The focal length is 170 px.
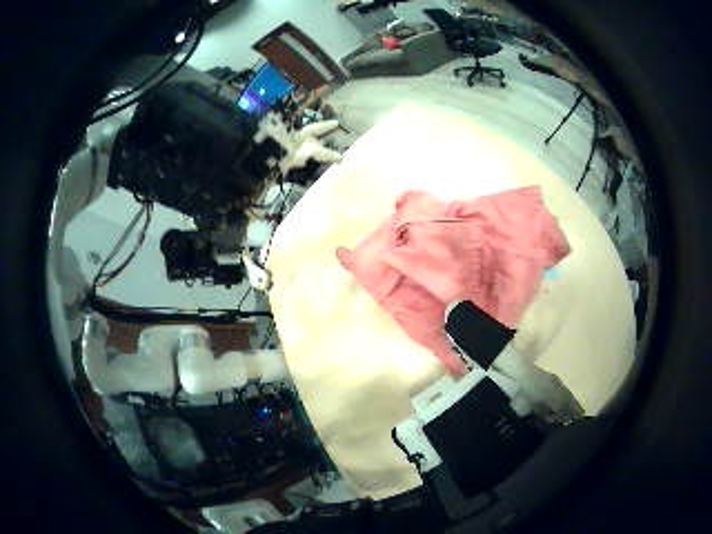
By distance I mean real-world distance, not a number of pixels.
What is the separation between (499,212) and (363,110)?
2674 millimetres

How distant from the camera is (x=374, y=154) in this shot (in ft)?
1.335

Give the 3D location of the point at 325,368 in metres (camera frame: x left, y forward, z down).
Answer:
(0.057, 0.337, 0.238)

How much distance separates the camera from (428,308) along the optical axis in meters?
0.217

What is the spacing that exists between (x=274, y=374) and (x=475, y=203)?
1.977 feet

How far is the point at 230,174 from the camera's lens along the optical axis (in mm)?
107

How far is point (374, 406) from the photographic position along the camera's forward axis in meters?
0.255

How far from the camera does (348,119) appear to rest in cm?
199.6

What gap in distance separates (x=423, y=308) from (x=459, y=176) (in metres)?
0.259

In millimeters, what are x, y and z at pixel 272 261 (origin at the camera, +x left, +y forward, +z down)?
(279, 560, -4)

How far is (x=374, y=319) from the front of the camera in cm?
30.5

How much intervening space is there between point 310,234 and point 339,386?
1.285ft

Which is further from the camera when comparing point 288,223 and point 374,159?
point 288,223

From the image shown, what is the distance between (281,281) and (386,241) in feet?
1.232

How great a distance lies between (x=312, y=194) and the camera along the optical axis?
0.520 metres

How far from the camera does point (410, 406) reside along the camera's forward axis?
0.729 feet

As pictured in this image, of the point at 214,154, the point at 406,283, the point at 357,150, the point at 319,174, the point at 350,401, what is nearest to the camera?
the point at 214,154

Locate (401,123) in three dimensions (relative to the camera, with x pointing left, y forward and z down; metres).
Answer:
(-0.146, 0.384, -0.404)

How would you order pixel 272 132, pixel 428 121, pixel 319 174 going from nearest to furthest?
pixel 272 132 → pixel 428 121 → pixel 319 174

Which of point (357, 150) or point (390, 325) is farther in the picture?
point (357, 150)

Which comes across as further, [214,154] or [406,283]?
[406,283]

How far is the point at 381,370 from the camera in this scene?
0.270 m

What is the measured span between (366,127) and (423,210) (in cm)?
212.0
